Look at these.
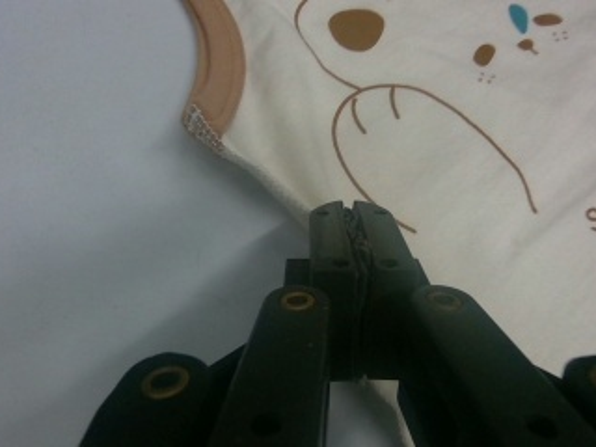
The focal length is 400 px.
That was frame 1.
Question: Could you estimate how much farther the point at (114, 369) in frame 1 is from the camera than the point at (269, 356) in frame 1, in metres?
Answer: 0.038

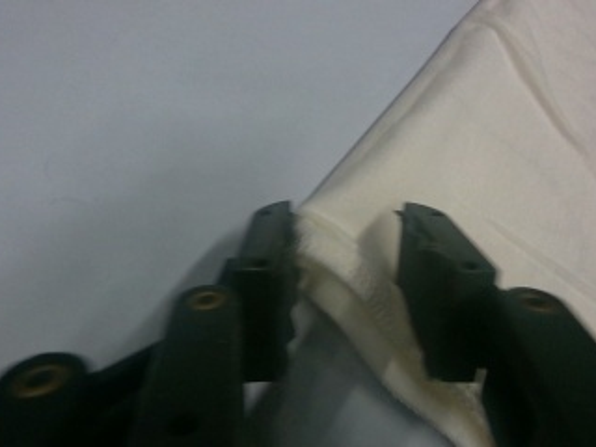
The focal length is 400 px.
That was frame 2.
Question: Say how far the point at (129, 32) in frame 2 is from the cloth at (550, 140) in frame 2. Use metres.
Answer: 0.153

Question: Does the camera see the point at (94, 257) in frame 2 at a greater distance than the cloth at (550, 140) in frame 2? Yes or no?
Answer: no

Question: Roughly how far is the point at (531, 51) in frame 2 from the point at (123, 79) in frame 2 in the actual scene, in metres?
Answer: 0.159

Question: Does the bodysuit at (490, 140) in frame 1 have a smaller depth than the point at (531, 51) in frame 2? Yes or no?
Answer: yes

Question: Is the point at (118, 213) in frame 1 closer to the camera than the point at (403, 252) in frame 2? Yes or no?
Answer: no

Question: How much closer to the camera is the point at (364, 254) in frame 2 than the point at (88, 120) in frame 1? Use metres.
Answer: 0.030

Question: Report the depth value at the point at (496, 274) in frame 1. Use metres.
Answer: 0.115

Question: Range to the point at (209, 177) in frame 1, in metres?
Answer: 0.121

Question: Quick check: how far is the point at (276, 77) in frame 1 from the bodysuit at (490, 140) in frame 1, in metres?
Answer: 0.076

